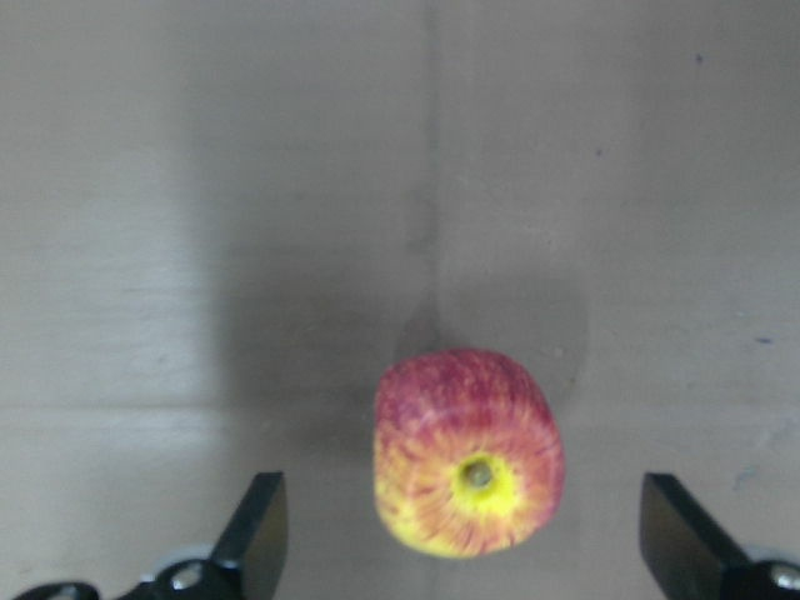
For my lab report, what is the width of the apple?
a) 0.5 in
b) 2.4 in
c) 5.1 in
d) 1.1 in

b

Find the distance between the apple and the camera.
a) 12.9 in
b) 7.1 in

b

